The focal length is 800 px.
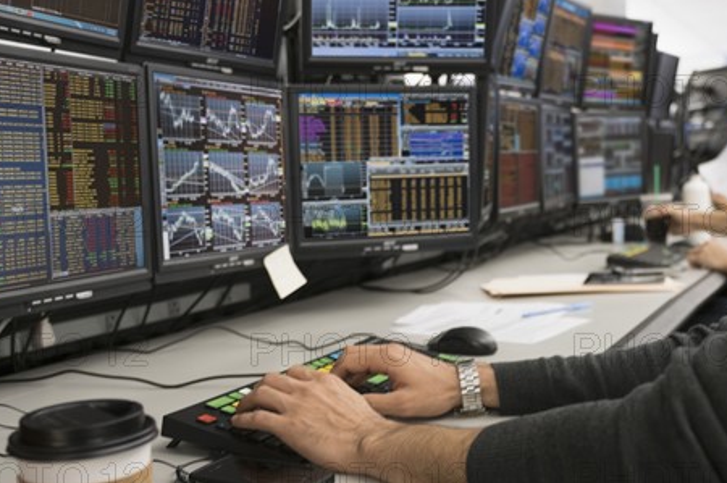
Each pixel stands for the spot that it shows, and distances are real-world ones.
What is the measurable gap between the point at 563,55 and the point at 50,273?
2314 millimetres

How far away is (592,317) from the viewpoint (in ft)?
5.61

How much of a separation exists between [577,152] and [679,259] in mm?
626

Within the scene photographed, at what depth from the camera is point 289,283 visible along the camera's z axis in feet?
5.56

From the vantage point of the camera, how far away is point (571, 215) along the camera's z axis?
3.44m

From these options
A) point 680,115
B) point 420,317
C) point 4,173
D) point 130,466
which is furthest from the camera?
point 680,115

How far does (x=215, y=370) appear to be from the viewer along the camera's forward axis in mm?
1344

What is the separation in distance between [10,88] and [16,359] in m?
0.46

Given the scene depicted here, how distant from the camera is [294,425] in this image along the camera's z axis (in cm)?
92

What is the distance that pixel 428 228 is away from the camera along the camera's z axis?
6.27 ft

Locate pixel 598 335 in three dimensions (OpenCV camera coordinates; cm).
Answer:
(46, 18, 154)

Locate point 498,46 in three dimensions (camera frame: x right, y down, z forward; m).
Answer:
(0.42, -0.61, 2.50)

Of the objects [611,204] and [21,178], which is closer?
[21,178]

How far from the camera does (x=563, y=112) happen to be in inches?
115

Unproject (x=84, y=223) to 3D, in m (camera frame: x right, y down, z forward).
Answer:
(-0.44, -0.03, 1.30)

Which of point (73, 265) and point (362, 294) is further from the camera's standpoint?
point (362, 294)

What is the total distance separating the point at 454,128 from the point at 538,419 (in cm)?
117

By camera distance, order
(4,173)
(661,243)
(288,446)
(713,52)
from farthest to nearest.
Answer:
(713,52) → (661,243) → (4,173) → (288,446)

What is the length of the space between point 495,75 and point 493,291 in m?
0.82

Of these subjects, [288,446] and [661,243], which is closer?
[288,446]

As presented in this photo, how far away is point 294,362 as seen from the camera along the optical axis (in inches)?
54.2

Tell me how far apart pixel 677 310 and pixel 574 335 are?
1.39 ft

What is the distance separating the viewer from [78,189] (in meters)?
1.29
